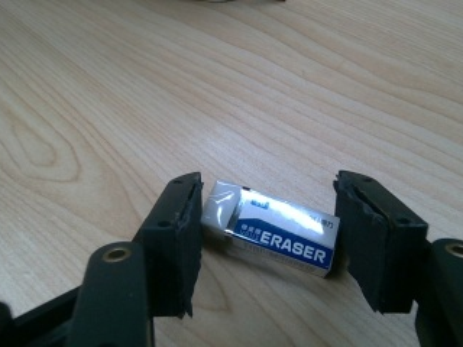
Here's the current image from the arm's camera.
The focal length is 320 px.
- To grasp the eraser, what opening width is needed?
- 0.6in
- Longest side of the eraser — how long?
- 1.4in
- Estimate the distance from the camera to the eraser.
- 3.2in
